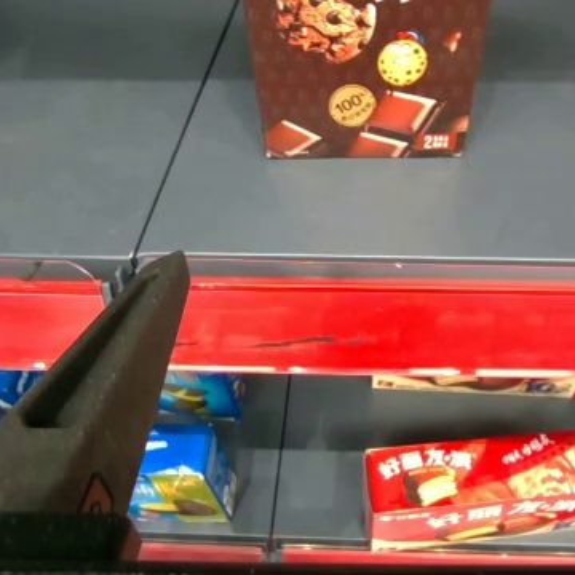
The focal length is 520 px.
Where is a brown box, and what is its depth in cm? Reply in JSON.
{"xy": [366, 72], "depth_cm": 21.5}
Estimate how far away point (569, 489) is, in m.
0.46
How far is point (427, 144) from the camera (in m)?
0.24
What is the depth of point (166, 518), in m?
0.54
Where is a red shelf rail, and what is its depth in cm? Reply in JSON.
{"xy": [358, 304], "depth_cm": 20.9}
